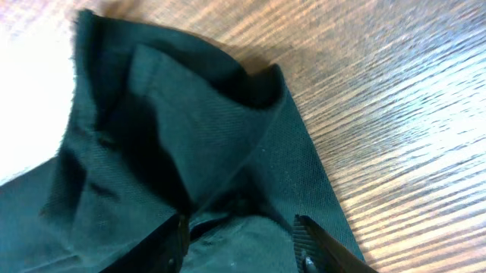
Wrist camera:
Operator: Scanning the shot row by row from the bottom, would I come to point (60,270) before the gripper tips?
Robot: yes
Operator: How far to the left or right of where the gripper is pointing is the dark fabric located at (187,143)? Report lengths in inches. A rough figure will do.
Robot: left by 1 in
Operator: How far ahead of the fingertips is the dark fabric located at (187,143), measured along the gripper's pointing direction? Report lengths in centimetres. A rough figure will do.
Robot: 3 cm
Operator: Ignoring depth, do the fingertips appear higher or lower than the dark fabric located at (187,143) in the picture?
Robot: lower
